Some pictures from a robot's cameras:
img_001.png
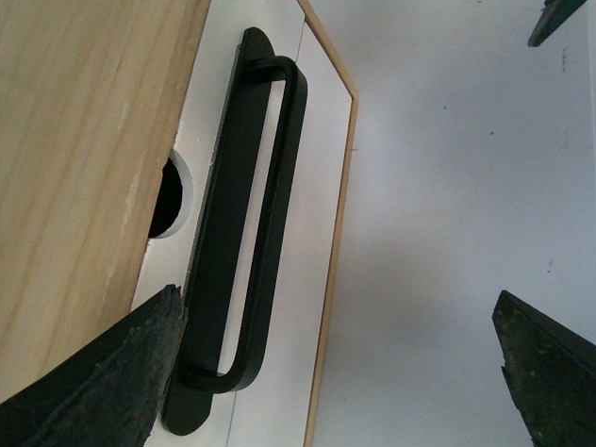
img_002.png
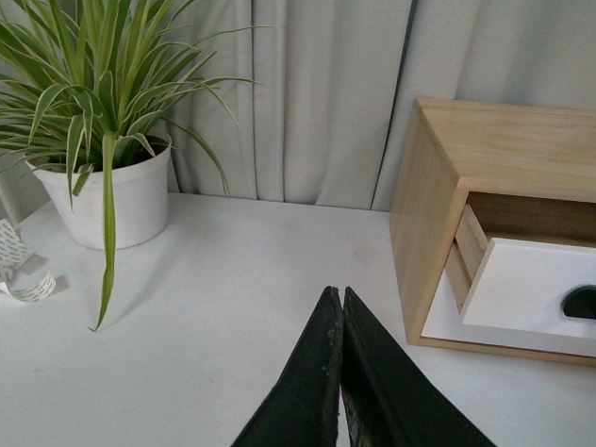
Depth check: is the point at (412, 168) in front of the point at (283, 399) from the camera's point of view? no
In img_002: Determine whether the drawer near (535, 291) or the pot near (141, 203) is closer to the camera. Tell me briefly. The drawer is the nearer one.
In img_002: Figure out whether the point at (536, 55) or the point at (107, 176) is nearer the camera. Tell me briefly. Should be the point at (107, 176).
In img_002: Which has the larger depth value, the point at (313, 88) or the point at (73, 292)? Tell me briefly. That would be the point at (313, 88).
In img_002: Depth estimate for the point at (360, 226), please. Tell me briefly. 62.9 cm.
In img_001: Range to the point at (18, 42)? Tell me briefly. I'd estimate 24.5 cm.
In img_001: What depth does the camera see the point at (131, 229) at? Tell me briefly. 14.2 cm, roughly.
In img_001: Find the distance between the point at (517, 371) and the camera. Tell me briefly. Maybe 8.9 cm.
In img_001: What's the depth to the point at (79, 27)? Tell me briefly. Approximately 20.6 cm.
